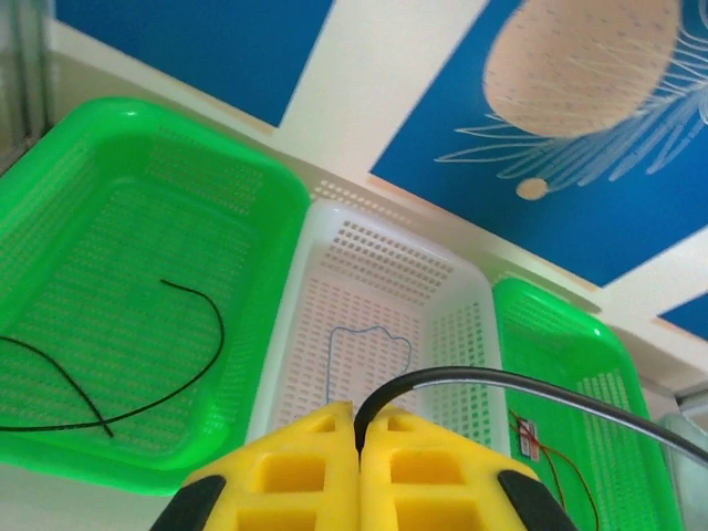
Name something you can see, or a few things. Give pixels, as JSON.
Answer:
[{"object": "bluish-grey cable", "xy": [371, 329]}, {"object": "black cable", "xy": [531, 385]}]

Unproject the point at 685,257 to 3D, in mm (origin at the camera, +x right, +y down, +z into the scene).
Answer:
(462, -11, 602)

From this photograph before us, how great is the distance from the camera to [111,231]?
0.482 metres

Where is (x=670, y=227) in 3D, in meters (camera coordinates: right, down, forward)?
(0.416, -0.049, 0.567)

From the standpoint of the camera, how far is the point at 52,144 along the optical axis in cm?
40.1

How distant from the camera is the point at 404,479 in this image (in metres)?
0.072

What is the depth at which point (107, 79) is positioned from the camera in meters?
0.496

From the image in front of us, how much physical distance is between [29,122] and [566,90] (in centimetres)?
61.7

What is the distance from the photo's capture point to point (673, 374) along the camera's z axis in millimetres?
834

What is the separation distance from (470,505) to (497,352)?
0.490 metres

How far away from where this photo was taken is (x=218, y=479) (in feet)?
0.205

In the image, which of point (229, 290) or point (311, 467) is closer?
point (311, 467)

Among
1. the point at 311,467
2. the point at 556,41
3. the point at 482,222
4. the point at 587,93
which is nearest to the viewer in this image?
the point at 311,467

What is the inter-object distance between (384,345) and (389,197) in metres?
0.196

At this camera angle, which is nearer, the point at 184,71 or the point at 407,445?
the point at 407,445

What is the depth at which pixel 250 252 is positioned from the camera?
0.554m

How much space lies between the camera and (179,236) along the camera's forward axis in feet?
1.701

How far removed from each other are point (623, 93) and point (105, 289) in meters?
0.570
